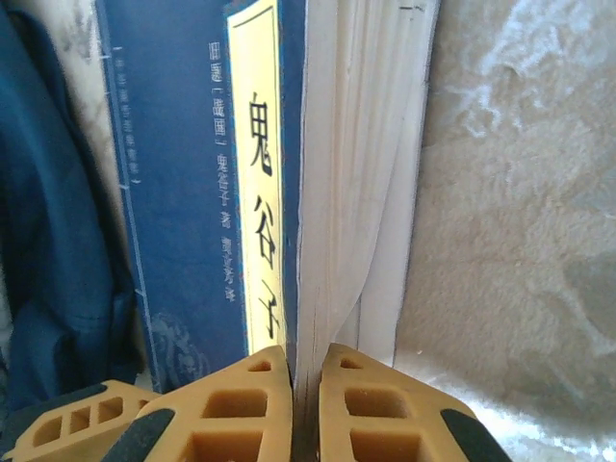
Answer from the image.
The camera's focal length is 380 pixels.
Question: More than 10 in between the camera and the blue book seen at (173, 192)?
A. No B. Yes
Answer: A. No

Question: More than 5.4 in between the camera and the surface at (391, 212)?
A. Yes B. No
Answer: B. No

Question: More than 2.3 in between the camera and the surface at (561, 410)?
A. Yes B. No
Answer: A. Yes

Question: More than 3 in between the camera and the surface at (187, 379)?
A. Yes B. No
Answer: A. Yes

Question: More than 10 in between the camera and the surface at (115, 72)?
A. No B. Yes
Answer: A. No

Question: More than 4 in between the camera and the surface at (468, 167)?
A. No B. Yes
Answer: A. No

